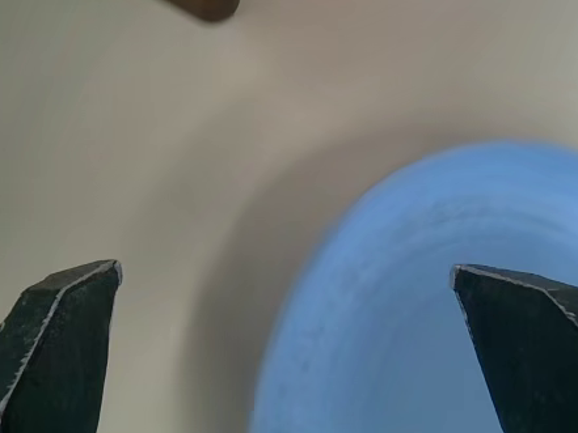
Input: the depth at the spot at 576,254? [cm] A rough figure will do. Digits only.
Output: 21
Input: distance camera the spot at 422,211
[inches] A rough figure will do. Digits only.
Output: 8
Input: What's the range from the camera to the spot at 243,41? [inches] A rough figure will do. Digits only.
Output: 7
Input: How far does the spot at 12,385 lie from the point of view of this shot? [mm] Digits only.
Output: 58
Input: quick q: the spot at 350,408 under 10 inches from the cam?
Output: Yes
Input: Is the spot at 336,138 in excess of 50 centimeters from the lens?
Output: No
